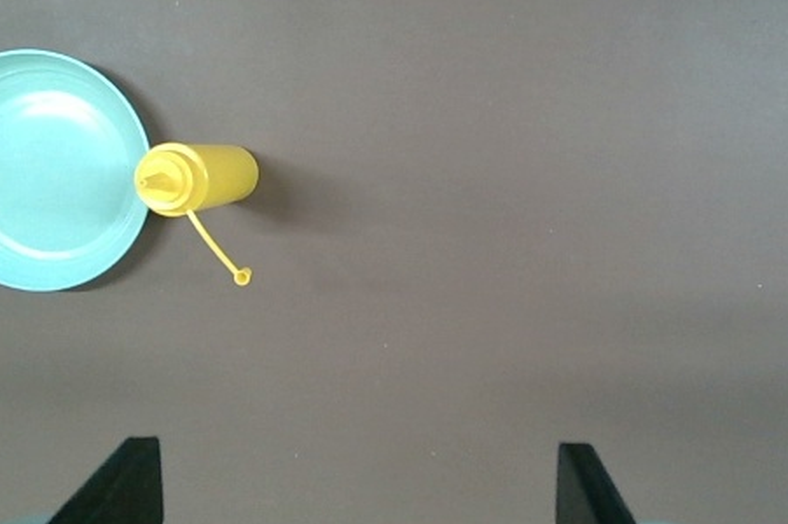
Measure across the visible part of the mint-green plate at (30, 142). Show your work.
Real span ≈ 19.7 cm
Edges: (28, 288), (34, 51)
Span in pixels = √((34 - 28)² + (288 - 51)²) = 237 px
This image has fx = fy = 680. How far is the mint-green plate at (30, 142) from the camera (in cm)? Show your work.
Distance from the camera = focal length · real span / span in pixels = 680 · 19.7 / 237 = 56.5 cm
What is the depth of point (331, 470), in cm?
59.8
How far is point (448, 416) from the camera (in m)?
0.589
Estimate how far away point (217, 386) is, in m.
0.592
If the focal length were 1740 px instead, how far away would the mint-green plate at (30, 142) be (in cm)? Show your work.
Distance from the camera = focal length · real span / span in pixels = 1740 · 19.7 / 237 = 144.6 cm
